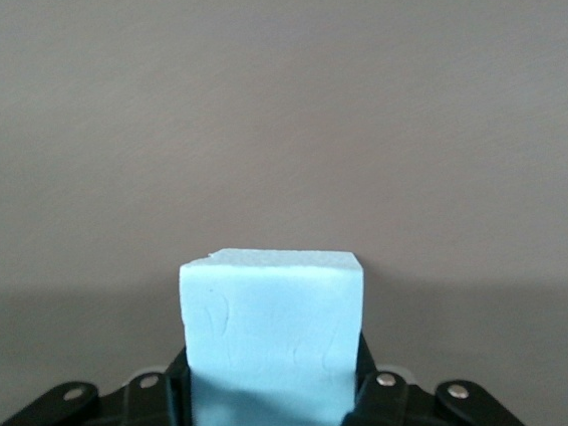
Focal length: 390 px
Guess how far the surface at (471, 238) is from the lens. In camera coordinates, the surface at (471, 238) has a depth of 171 mm.
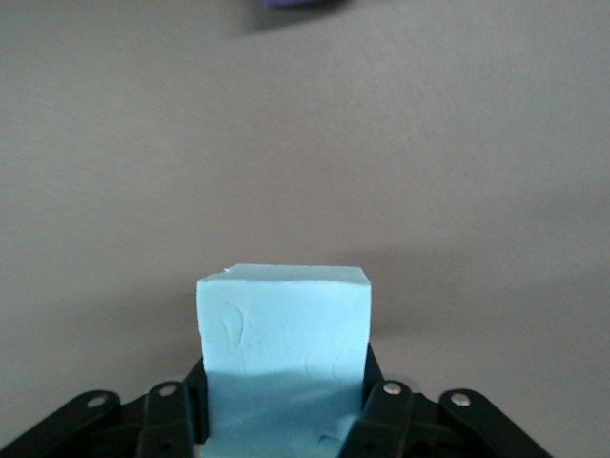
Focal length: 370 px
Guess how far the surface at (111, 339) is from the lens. In camera coordinates, the surface at (111, 339) has a depth of 259 mm.
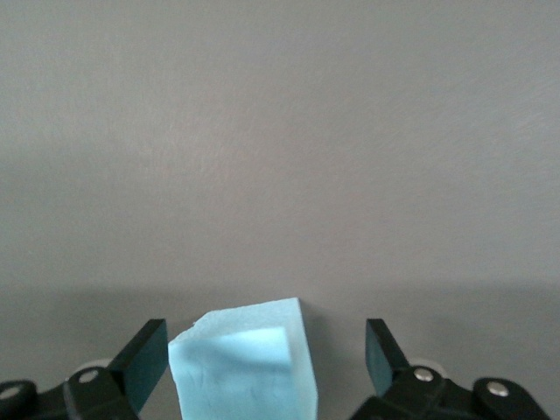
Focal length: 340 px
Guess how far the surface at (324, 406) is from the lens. In camera coordinates, the surface at (324, 406) has a depth of 202 mm.
